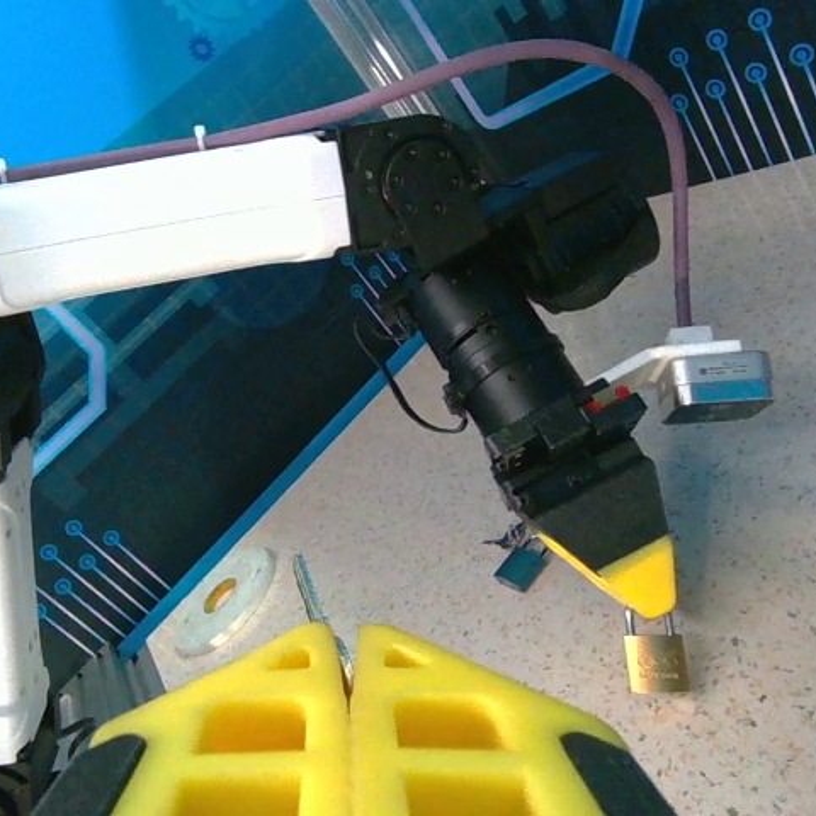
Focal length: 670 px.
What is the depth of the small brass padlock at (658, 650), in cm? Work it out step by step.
Physical span: about 2.4 cm
Opposite edges: (627, 654), (683, 647)
Span in the image = sqrt((683 - 627)^2 + (654 - 647)^2) = 56 px
Depth = focal length * physical span / span in the image = 670 * 2.4 / 56 = 28.7 cm
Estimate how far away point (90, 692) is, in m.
0.695
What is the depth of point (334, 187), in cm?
29.8
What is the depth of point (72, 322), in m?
0.727
